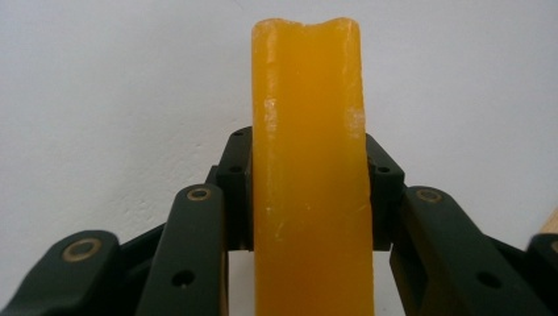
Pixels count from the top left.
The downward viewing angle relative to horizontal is 79 degrees.
